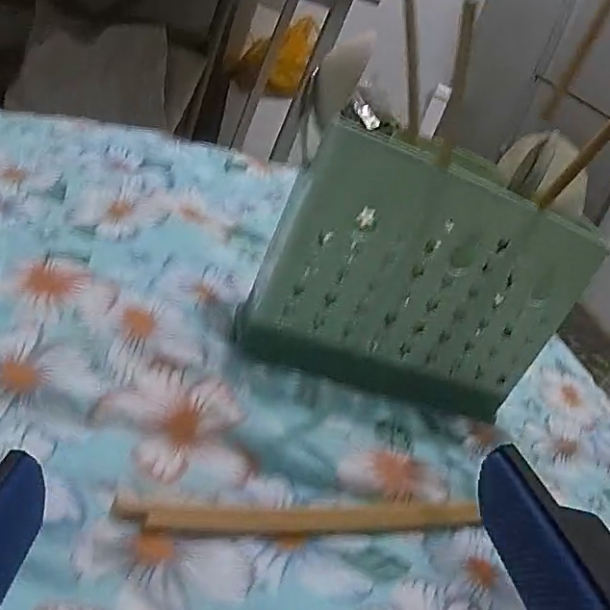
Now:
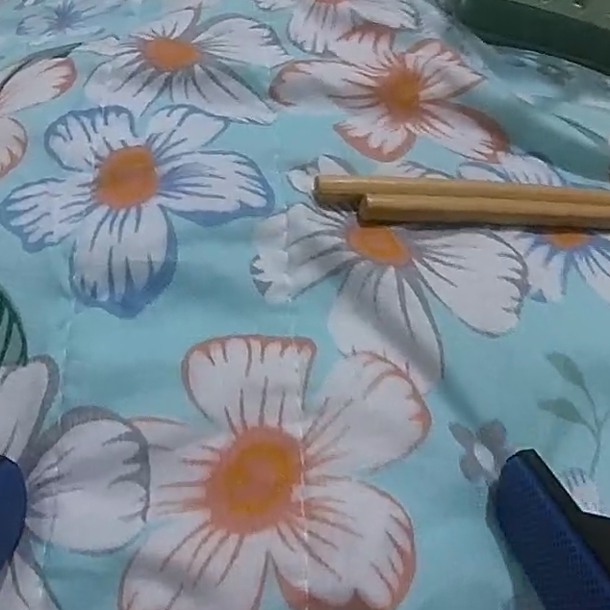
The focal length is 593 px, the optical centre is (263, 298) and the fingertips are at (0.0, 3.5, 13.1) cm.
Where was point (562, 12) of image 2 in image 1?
[327, 342]
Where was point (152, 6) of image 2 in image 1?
[5, 312]
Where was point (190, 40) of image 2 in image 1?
[32, 365]
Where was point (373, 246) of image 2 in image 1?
[150, 548]
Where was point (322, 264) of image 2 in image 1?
[115, 561]
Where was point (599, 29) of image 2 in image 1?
[356, 355]
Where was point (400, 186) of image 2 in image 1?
[171, 509]
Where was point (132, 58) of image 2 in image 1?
out of view
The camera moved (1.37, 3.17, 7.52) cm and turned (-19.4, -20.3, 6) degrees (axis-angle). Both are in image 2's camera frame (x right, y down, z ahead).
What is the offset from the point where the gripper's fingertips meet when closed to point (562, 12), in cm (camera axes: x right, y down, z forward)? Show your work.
In image 1: (327, 342)
Lens distortion: too large to triangulate
Depth by eye: about 21.1 cm
Right of the camera: about 12.9 cm
Down from the camera: about -12.4 cm
Offset = (right, down, depth) - fingertips = (12.9, -12.4, 21.1) - (0.0, 3.5, 13.1) = (12.9, -15.9, 8.0) cm
If I closed now, would that point be between the fingertips? no
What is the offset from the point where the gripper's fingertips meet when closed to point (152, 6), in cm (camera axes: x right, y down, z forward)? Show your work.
In image 1: (5, 312)
Lens distortion: too large to triangulate
Depth by eye: about 20.2 cm
Right of the camera: about -4.2 cm
Down from the camera: about -11.1 cm
Offset = (right, down, depth) - fingertips = (-4.2, -11.1, 20.2) - (0.0, 3.5, 13.1) = (-4.2, -14.6, 7.1) cm
If I closed now, would that point be between the fingertips? no
